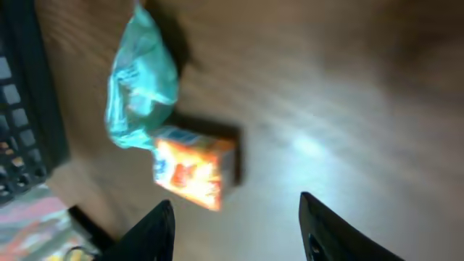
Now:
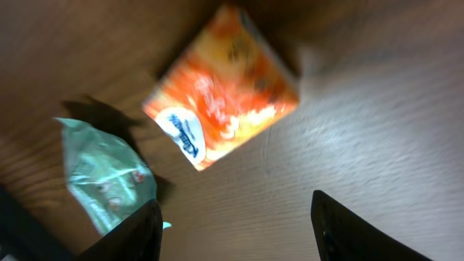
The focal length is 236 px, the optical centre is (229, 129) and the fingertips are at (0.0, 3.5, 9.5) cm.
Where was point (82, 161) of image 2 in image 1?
[134, 67]
